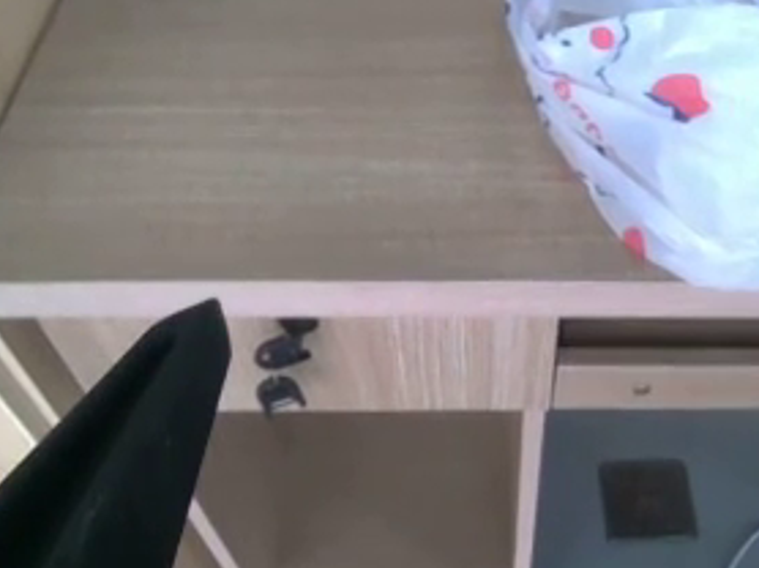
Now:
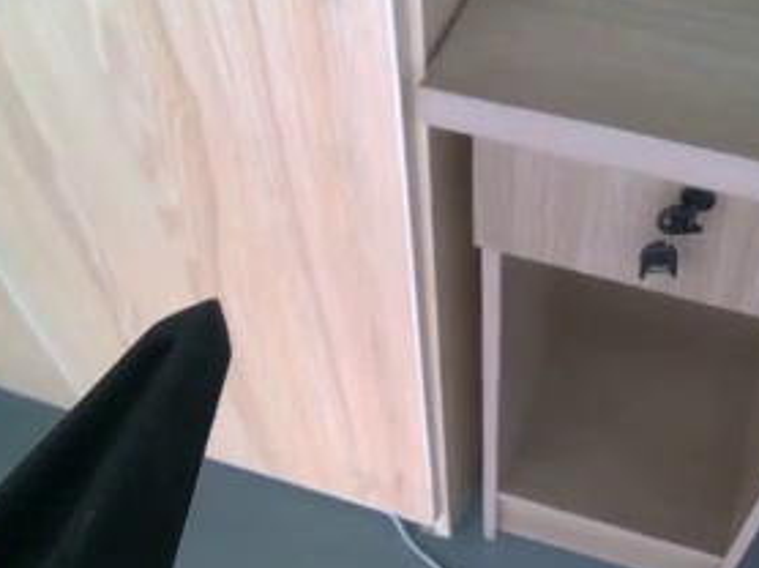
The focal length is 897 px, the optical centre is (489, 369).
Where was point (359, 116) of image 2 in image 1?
out of view
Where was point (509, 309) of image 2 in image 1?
hidden
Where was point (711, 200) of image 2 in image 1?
[313, 323]
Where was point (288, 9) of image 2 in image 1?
out of view
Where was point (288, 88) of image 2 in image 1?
out of view
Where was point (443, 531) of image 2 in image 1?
out of view
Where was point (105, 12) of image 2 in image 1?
out of view
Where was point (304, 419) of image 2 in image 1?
out of view
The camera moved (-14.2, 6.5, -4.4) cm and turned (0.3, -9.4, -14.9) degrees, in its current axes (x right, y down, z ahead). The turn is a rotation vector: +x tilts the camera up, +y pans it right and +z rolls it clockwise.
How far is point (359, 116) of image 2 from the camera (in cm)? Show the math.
Match in image 1: out of view, so can't triangulate
Depth ≈ 56.0 cm
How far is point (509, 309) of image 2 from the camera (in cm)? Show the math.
Match in image 1: hidden, so can't triangulate
Depth ≈ 75.3 cm
